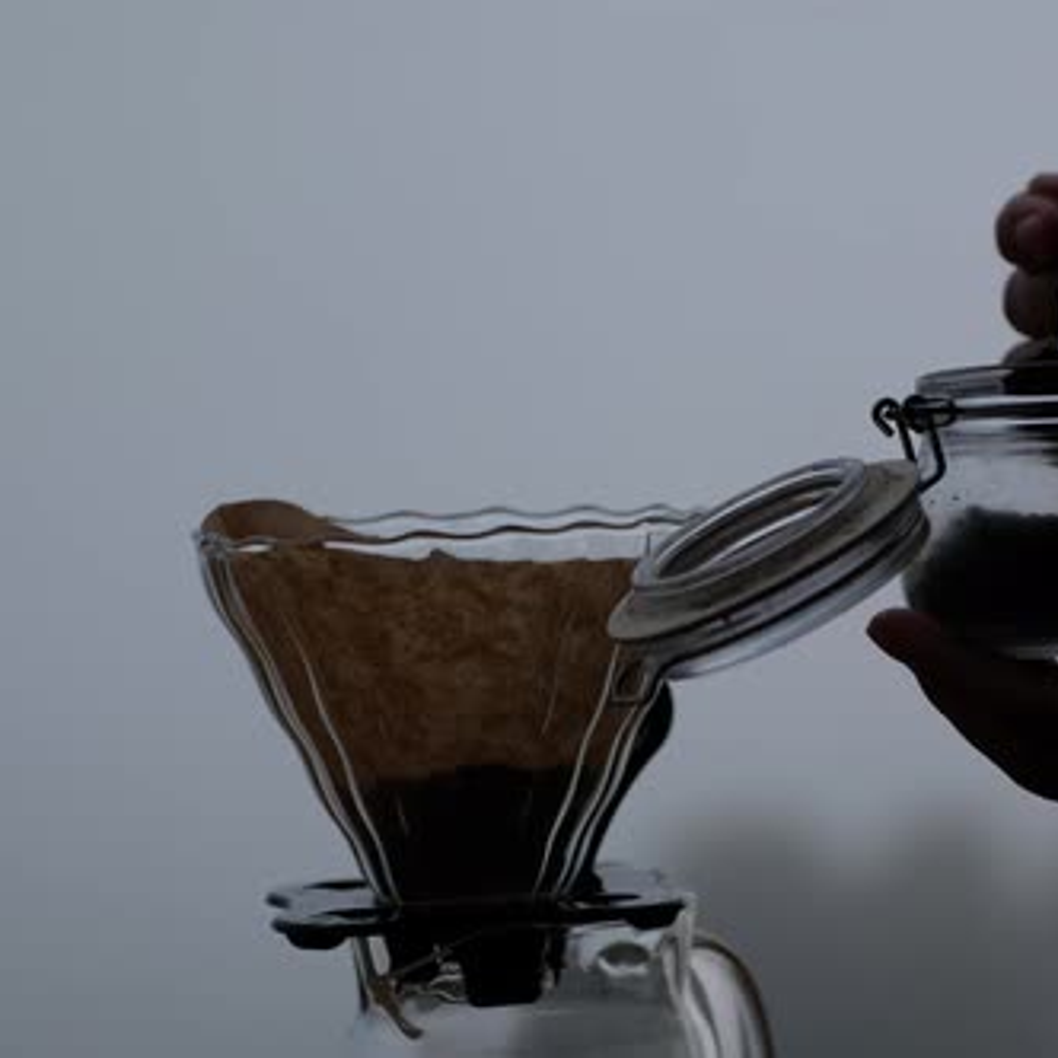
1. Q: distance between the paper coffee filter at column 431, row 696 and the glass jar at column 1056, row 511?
about 15.5cm
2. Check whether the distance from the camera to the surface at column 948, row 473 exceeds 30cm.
yep
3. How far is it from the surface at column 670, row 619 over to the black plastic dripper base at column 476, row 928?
about 8.7cm
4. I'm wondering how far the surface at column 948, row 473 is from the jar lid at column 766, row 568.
about 8.2cm
